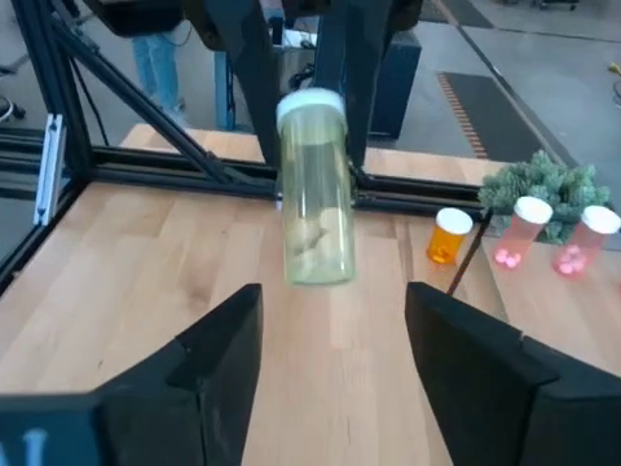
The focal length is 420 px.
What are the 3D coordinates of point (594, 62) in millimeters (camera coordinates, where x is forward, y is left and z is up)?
(4022, -2742, 1643)

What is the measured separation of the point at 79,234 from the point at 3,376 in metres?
0.21

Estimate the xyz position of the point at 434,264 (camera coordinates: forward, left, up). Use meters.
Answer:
(0.574, -0.168, -0.043)

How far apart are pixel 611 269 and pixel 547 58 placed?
14.574 ft

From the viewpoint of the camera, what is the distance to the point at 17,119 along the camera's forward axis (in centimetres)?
216.0

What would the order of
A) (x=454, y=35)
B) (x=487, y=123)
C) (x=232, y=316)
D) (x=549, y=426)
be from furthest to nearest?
(x=454, y=35) > (x=487, y=123) > (x=232, y=316) > (x=549, y=426)

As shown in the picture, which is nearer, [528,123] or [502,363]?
[502,363]

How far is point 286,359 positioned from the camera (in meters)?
0.44

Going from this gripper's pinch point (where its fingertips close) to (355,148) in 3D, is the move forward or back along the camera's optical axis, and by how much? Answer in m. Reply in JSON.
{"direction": "forward", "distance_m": 0.040}

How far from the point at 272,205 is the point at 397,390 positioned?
1.069 feet

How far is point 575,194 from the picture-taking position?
503 mm

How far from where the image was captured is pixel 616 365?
0.987 ft

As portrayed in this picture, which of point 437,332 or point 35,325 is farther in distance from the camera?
point 35,325

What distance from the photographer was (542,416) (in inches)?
2.41

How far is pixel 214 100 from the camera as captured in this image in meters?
2.49

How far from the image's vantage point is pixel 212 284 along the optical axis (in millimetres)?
510

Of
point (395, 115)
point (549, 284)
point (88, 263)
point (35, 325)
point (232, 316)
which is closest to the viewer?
point (232, 316)

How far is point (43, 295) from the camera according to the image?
18.66 inches

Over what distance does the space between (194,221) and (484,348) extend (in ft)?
1.82

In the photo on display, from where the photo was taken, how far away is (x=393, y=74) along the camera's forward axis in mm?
2230

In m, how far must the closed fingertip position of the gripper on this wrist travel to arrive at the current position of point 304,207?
0.04

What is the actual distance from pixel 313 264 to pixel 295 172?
0.105 feet

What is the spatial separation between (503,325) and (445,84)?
356.9cm

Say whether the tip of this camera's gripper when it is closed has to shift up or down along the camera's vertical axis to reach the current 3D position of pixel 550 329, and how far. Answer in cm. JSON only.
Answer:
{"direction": "down", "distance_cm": 5.6}

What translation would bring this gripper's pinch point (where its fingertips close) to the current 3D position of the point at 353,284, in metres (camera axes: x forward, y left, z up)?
(0.424, -0.046, -0.047)

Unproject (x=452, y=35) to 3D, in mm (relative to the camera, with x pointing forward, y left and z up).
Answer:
(4225, -1438, 2004)

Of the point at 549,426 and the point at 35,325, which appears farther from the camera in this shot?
the point at 35,325
